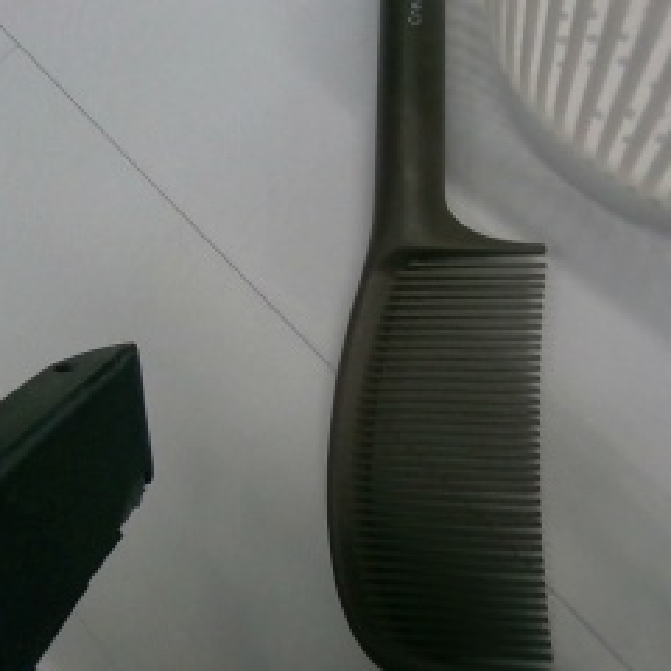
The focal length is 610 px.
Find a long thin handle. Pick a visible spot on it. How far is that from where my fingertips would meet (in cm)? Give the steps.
Where the fingertips would meet: at (435, 370), depth ≈ 11.2 cm
Long thin handle: at (412, 130), depth ≈ 16.4 cm
Ahead = object depth - fingertip depth = 16.4 - 11.2 = 5.2 cm
Right of the fingertips ≈ -0.2 cm
Down from the fingertips ≈ -6.2 cm
Straight-line distance = √(ahead² + right² + down²) = √(5.2² + (-0.2)² + (-6.2)²) = 8.1 cm
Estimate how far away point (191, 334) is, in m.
0.171
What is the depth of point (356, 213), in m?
0.173
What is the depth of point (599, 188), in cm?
16.3
